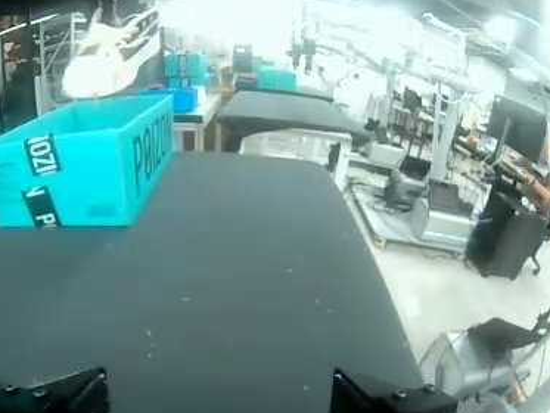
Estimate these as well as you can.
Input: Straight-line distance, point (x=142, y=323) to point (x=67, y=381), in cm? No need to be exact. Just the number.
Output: 25
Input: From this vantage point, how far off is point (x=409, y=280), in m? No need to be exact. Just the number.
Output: 1.65
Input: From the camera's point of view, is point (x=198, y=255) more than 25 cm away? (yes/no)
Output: Yes
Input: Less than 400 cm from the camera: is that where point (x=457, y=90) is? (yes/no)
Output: Yes
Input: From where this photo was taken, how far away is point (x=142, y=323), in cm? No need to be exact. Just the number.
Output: 29
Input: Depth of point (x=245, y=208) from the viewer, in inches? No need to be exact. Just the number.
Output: 21
